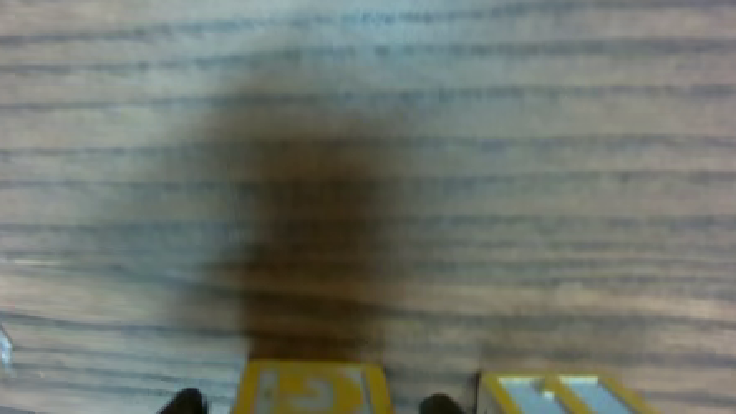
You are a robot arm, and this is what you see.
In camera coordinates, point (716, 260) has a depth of 123 millimeters.
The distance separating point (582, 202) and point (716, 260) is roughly 34 millimeters.
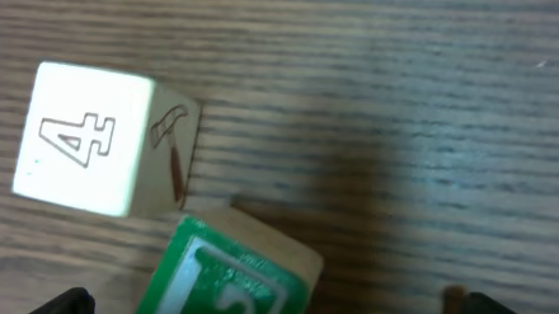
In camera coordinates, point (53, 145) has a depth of 91 millimeters.
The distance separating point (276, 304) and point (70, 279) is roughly 74 millimeters.
